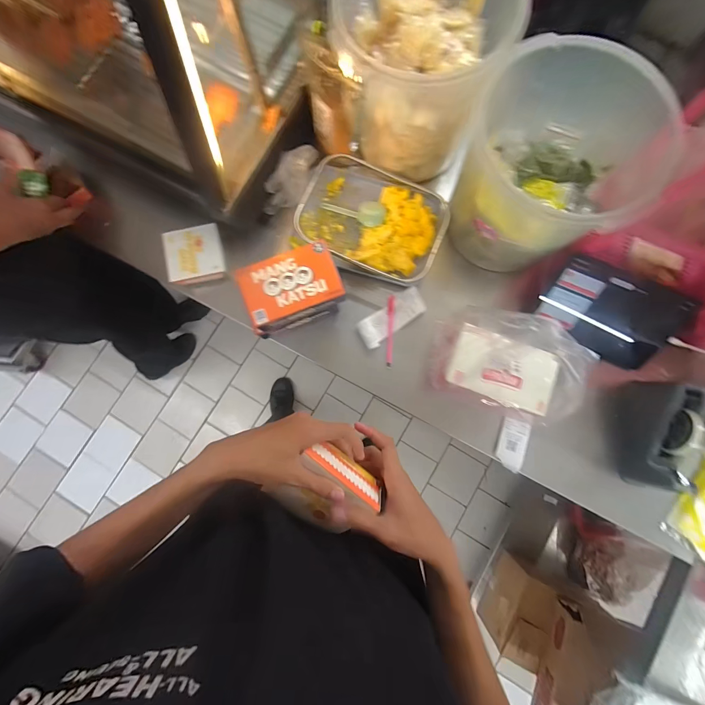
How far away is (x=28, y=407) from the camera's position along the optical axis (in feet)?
4.533

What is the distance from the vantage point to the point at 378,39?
555mm

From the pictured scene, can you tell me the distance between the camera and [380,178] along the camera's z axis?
0.681 m

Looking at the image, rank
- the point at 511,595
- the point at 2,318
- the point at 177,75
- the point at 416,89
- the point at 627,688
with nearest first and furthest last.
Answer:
the point at 177,75
the point at 416,89
the point at 627,688
the point at 511,595
the point at 2,318

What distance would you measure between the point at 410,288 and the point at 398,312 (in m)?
0.054

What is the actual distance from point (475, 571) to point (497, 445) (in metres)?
0.873

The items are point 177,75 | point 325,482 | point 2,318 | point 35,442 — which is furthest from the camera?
point 35,442

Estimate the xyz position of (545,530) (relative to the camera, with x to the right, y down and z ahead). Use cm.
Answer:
(73.1, 67.5, 119.7)

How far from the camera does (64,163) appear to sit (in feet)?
2.218

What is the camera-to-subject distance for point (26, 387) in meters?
1.371

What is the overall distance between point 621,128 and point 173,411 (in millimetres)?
1626

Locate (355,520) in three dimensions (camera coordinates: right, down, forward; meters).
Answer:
(0.003, 0.186, 0.351)

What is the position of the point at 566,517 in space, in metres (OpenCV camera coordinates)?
(0.773, 0.595, 1.137)

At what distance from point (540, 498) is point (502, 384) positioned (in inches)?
38.09

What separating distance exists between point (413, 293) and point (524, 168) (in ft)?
1.020

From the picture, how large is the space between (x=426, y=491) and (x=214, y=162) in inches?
52.77

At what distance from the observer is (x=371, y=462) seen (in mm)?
412

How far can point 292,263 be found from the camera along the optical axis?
56.6 centimetres

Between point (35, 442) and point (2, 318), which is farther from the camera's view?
point (35, 442)

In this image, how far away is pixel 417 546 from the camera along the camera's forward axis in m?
0.348

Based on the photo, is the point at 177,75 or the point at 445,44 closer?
the point at 177,75

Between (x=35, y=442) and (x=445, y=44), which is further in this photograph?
(x=35, y=442)

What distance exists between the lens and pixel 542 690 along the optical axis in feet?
3.015
